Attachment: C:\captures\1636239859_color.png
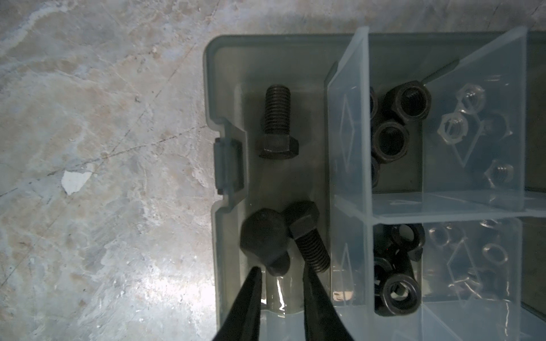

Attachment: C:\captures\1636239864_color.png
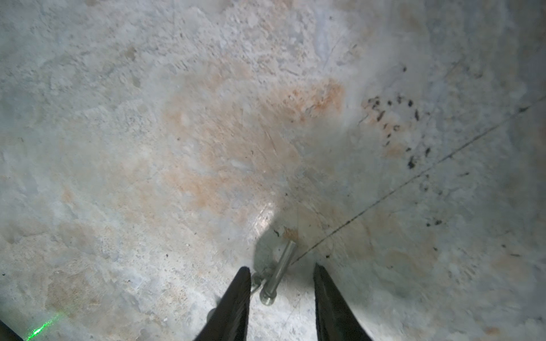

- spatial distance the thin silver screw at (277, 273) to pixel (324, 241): 0.030 m.
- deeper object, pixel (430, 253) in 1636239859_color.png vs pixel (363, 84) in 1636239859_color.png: Pixel (430, 253) in 1636239859_color.png.
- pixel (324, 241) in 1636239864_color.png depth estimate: 0.093 m.
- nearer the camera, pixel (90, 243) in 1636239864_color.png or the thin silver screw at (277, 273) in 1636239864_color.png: The thin silver screw at (277, 273) in 1636239864_color.png.
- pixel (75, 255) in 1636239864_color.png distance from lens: 0.137 m.
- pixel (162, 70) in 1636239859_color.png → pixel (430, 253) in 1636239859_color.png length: 0.220 m.
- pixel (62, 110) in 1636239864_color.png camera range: 0.118 m.
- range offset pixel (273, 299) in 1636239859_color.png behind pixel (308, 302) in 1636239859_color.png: 0.059 m.
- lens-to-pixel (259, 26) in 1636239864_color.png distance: 0.084 m.
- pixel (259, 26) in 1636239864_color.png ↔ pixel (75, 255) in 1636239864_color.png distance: 0.187 m.
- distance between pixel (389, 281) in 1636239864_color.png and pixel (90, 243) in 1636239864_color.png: 0.185 m.
